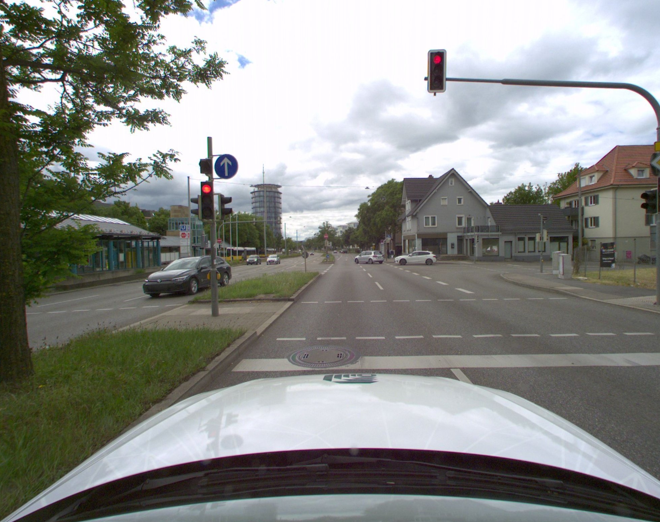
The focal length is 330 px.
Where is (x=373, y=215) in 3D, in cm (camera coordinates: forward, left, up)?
(6033, -835, 837)

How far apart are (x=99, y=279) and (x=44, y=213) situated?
21264 mm

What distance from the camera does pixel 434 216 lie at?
140ft

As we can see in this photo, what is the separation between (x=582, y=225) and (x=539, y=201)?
980cm

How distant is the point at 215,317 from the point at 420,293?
7.00m

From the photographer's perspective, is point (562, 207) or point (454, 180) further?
point (562, 207)

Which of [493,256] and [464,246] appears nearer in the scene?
[493,256]

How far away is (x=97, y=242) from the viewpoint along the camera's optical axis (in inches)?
149

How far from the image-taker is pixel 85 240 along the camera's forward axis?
370cm

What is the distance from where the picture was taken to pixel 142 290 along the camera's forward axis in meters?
16.2

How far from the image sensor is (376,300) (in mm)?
10094

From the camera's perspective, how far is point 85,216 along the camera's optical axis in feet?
12.1

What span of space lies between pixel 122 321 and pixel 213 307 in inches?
82.2

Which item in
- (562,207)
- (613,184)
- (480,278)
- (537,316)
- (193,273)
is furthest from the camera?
(562,207)

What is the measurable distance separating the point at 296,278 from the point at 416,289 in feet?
17.5

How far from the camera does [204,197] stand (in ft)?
25.6

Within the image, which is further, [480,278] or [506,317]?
[480,278]

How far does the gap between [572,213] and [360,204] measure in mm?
33324

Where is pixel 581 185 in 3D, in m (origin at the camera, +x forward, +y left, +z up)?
(37.22, -30.29, 8.94)

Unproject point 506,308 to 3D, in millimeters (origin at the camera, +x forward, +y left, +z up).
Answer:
(8316, -4633, -1220)

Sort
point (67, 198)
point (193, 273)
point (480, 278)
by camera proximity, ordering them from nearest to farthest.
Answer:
point (67, 198) < point (193, 273) < point (480, 278)

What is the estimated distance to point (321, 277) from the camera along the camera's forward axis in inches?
721

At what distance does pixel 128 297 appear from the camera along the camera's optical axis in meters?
13.4
